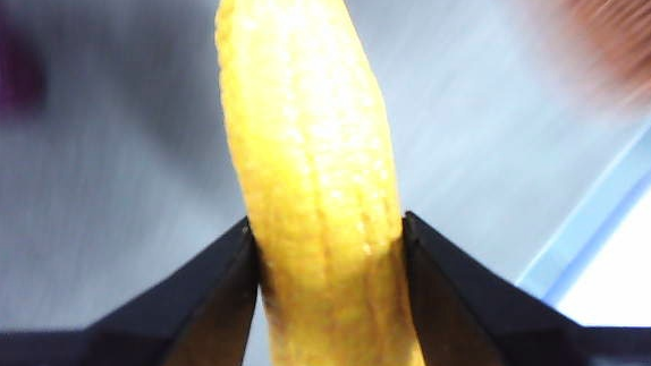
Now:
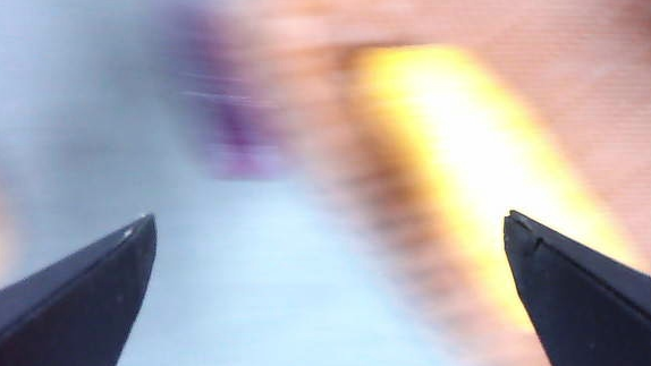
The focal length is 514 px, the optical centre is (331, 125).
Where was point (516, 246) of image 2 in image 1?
on the gripper
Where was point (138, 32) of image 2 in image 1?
out of view
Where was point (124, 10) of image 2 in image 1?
out of view
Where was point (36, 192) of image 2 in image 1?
out of view
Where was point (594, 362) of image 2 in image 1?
on the gripper
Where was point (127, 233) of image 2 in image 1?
on the gripper
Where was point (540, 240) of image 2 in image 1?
on the gripper
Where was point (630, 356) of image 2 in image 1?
on the gripper
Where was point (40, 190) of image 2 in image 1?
out of view
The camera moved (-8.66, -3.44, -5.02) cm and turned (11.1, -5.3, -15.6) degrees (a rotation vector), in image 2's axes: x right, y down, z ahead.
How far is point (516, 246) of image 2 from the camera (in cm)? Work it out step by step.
In image 1: it moves with the camera, so can't triangulate
Estimated depth ≈ 12.3 cm
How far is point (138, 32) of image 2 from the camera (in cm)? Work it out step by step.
In image 1: out of view, so can't triangulate
Estimated depth ≈ 34.8 cm
